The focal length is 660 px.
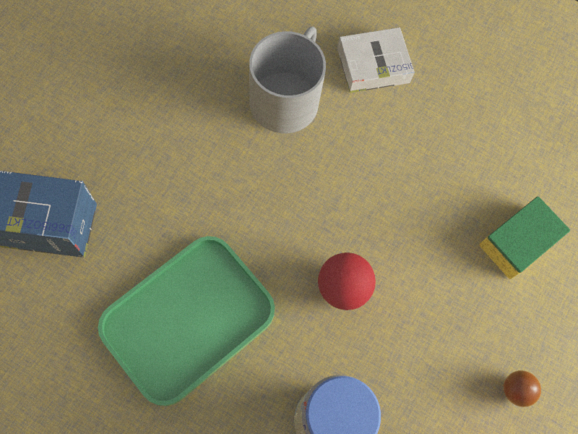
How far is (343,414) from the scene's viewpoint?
0.60 metres

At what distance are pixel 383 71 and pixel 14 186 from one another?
1.545 feet

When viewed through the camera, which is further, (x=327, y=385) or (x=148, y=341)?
(x=148, y=341)

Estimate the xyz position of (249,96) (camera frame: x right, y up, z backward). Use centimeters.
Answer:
(-5.0, 15.4, -83.9)

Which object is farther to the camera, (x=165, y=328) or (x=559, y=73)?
(x=559, y=73)

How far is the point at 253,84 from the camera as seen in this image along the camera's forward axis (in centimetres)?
77.9

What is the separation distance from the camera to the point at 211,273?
777mm

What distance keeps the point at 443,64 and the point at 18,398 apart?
0.67 metres

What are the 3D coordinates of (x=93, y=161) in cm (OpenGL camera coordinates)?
(-24.4, 6.9, -81.9)

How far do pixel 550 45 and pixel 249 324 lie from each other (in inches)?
22.47

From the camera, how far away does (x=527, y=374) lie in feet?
2.39

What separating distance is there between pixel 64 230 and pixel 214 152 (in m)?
0.21

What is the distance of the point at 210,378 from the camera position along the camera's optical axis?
2.427ft

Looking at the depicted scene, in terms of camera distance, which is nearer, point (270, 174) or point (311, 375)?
point (311, 375)

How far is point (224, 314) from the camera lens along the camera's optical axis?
0.76 metres

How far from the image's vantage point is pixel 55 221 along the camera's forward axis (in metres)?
0.71

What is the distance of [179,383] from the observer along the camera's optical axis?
2.405 feet

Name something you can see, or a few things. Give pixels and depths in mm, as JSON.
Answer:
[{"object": "mug", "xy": [286, 75], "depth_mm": 871}, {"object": "box", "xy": [375, 60], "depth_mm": 860}, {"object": "tray", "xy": [186, 320], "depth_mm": 757}, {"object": "ball", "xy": [347, 281], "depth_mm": 720}]
